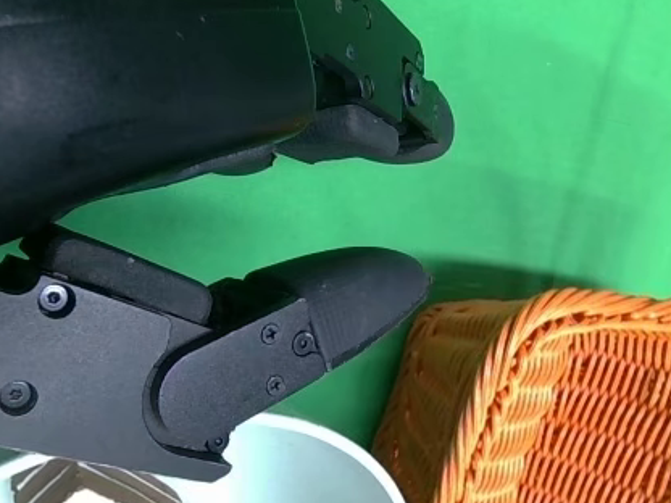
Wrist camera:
pixel column 54, row 347 to the basket at column 562, row 476 straight line (millimeters):
315
the basket at column 562, row 476 or pixel column 447, row 365 in front:
pixel column 447, row 365
distance pixel column 436, row 313 to pixel column 352, row 162 (millimeters):
76
